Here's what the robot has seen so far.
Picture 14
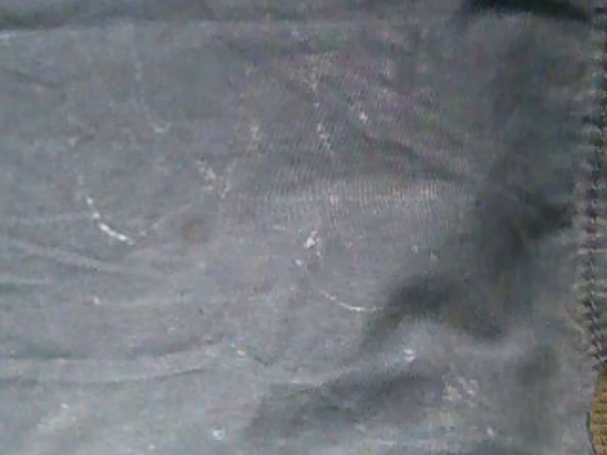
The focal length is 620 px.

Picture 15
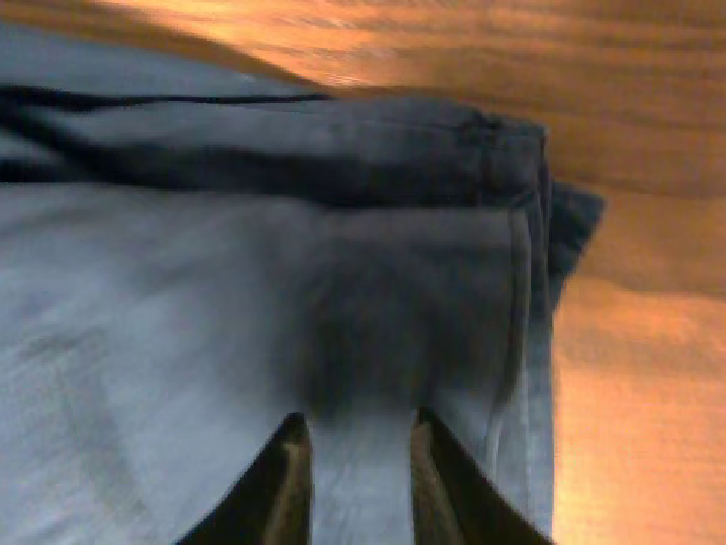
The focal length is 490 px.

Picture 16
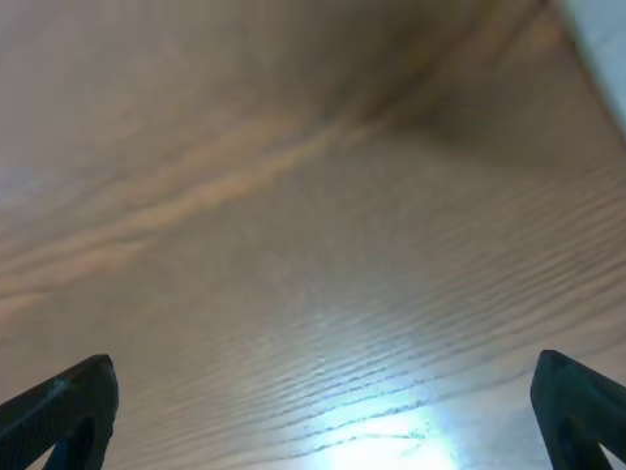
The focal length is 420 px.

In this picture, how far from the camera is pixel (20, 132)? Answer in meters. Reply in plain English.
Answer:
Approximately 0.328 m.
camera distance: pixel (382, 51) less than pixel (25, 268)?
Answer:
yes
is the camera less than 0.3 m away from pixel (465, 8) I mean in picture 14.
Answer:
yes
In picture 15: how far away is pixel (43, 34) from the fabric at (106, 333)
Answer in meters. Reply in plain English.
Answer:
Approximately 0.087 m.
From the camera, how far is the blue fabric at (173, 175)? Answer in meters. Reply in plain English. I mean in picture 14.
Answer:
The camera is 0.172 m from the blue fabric at (173, 175).
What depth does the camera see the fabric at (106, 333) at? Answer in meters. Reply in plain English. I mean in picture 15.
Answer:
I'd say 0.142 m.
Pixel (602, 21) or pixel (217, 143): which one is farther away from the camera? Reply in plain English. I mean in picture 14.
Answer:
That would be pixel (217, 143).
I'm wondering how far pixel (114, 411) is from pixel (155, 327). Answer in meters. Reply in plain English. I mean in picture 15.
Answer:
Around 0.030 m, point to point.
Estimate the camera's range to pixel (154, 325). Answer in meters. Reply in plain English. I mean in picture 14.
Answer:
The depth is 0.205 m.
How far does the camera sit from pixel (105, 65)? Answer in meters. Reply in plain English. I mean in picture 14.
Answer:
About 0.158 m.
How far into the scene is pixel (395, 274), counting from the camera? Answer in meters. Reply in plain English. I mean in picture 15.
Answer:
0.132 m or so.
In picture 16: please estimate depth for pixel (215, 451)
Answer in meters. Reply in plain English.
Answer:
0.280 m.
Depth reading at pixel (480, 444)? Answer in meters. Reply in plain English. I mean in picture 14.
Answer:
About 0.199 m from the camera.
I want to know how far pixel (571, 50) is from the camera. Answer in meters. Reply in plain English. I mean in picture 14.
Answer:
Estimated at 0.132 m.
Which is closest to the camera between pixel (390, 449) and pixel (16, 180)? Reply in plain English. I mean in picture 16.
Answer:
Pixel (390, 449) is the nearer one.
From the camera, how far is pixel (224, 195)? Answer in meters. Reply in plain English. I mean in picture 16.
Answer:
I'd say 0.283 m.
